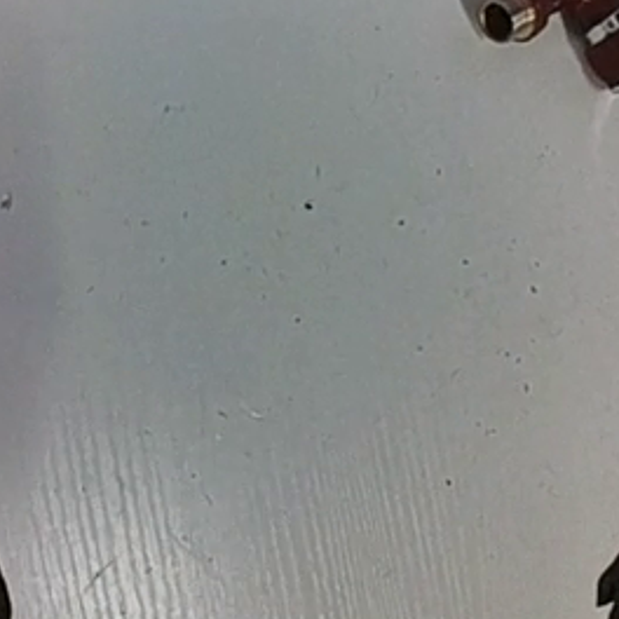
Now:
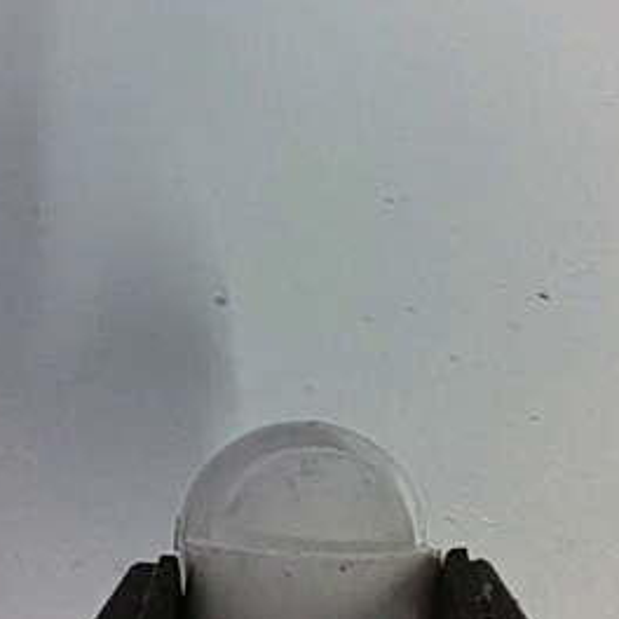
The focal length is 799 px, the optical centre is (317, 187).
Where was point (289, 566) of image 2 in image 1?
moved
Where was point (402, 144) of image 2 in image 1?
[182, 54]
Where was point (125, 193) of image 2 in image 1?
out of view
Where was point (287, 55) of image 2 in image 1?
out of view
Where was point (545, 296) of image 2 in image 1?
[310, 207]
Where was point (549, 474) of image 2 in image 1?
[312, 372]
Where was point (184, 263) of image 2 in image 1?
out of view
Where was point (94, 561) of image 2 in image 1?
out of view
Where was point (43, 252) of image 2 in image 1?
out of view
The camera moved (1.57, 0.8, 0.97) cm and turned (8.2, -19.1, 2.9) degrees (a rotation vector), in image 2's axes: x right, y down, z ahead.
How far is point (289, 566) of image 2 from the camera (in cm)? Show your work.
In image 1: it moved, so can't triangulate
Depth by eye ~ 8.1 cm
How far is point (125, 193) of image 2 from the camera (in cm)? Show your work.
In image 1: out of view, so can't triangulate
Depth by eye ~ 24.2 cm
